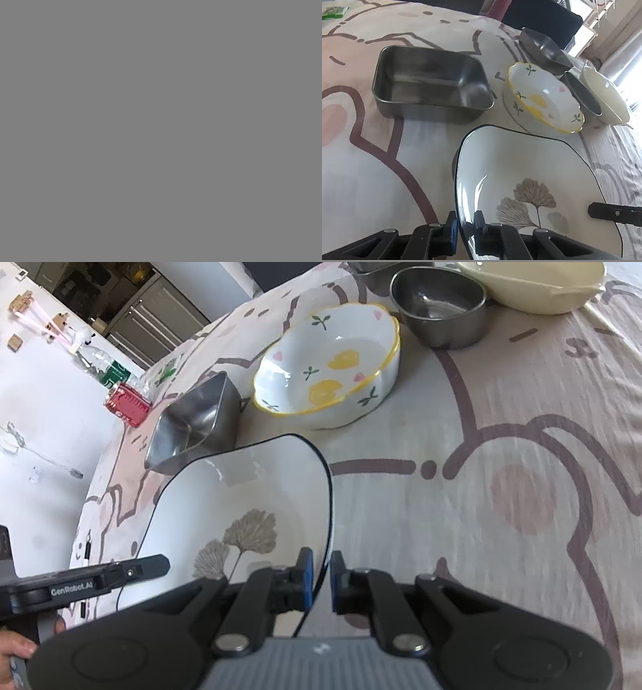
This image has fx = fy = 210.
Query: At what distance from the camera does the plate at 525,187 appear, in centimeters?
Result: 20.5 cm
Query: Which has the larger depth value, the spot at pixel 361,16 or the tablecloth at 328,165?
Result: the spot at pixel 361,16
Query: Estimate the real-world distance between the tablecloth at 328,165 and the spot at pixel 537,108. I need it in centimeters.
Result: 31.3 cm
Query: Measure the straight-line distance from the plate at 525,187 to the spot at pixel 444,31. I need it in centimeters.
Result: 35.2 cm
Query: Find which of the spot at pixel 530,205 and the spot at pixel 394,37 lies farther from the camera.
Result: the spot at pixel 394,37
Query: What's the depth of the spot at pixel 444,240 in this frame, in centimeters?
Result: 8.8 cm
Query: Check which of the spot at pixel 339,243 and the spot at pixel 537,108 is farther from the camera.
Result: the spot at pixel 537,108
